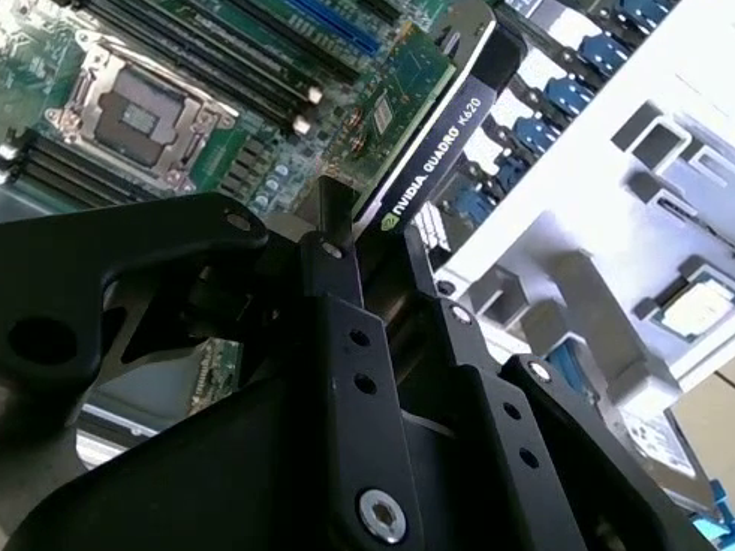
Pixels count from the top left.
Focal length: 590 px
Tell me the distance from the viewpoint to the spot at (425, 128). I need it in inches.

5.0 in

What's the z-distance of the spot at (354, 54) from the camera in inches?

13.5 in

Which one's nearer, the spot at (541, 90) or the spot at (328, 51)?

the spot at (541, 90)

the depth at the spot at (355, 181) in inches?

5.6 in

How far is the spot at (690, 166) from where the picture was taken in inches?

16.0 in

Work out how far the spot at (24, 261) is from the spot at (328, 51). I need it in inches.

11.8 in

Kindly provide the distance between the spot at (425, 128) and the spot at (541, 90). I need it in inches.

5.7 in

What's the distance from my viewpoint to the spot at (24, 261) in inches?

2.8 in

